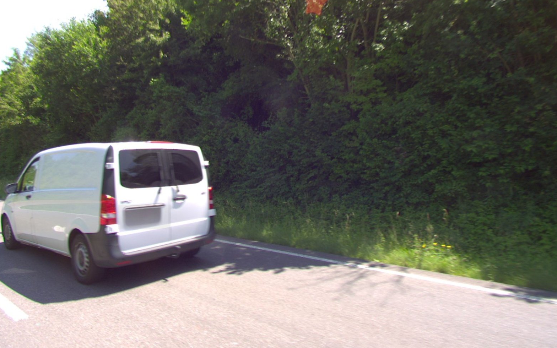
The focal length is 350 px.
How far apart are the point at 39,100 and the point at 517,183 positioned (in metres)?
28.5

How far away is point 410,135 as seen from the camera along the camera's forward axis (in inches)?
378

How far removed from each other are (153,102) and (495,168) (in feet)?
51.2

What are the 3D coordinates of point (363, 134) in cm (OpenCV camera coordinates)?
(238, -109, 1017)

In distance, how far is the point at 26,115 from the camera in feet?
84.6

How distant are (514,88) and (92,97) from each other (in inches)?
822

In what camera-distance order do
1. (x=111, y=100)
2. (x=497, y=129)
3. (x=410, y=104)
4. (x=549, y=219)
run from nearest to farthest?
(x=549, y=219) → (x=497, y=129) → (x=410, y=104) → (x=111, y=100)

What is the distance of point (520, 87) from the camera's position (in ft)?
28.0

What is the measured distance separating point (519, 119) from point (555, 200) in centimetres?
181

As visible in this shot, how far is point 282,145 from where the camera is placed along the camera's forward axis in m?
12.3

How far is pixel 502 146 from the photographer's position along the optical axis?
333 inches

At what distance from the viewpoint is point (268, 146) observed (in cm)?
1180

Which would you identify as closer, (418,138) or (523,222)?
(523,222)

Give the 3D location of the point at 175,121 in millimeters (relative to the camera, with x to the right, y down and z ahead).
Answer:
(-4561, -2268, 15310)

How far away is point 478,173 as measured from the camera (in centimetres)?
873

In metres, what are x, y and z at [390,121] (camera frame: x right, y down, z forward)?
(2.88, -1.33, 9.39)

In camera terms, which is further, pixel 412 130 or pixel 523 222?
pixel 412 130

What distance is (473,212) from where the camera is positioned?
8670mm

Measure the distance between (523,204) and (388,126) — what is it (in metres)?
3.40

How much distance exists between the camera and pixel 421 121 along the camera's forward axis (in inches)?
367

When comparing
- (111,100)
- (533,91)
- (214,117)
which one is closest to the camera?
(533,91)

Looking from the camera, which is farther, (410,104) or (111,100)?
(111,100)

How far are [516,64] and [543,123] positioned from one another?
6.80 feet
